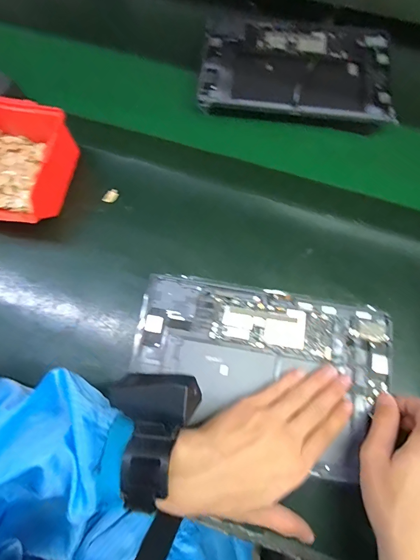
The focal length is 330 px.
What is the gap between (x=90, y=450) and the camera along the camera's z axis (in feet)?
0.79

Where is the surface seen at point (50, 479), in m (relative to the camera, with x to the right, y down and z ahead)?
(-0.113, 0.142, 0.238)

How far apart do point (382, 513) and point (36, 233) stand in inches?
17.43

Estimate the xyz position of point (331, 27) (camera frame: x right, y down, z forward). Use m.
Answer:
(0.174, -0.362, 0.480)

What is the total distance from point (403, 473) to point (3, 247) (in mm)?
458

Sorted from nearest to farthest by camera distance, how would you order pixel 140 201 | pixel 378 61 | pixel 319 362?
pixel 319 362, pixel 140 201, pixel 378 61

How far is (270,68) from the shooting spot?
455mm

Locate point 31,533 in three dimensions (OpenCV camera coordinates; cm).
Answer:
(-20.3, 28.8, 38.0)

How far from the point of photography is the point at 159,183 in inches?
16.52

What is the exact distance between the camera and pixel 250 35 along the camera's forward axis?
18.68 inches

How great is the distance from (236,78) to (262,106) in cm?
5.9

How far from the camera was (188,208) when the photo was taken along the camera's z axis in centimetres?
42.0

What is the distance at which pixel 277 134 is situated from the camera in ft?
1.55

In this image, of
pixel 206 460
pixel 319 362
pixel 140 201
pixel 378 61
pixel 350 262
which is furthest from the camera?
pixel 378 61

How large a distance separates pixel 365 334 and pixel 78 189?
0.38 metres

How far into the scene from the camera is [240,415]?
288 millimetres

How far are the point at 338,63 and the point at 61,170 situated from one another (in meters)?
0.40

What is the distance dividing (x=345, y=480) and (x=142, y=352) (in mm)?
227

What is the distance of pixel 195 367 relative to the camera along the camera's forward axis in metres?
0.34

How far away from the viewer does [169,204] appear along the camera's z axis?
42.0cm

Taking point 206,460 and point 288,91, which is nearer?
point 206,460

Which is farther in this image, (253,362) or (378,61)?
(378,61)

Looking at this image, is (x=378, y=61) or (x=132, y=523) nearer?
(x=132, y=523)
